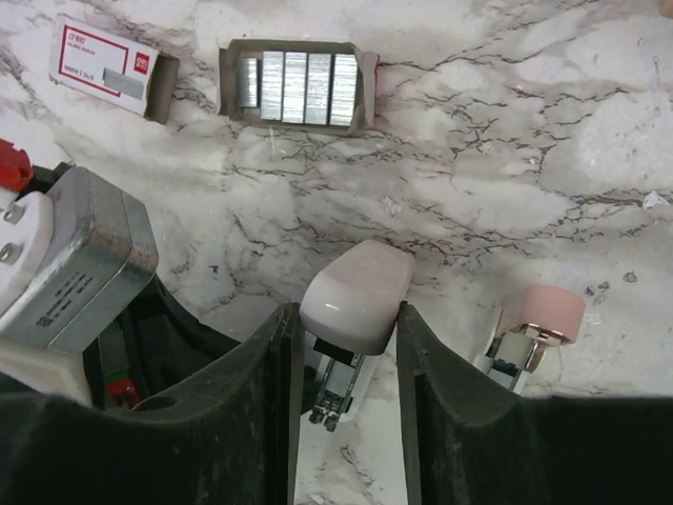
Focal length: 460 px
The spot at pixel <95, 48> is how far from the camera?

Roughly 10.2 inches.

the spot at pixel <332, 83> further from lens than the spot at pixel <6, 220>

Yep.

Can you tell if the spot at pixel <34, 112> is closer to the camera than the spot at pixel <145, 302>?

Nope.

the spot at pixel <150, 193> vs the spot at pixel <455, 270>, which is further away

The spot at pixel <150, 193>.

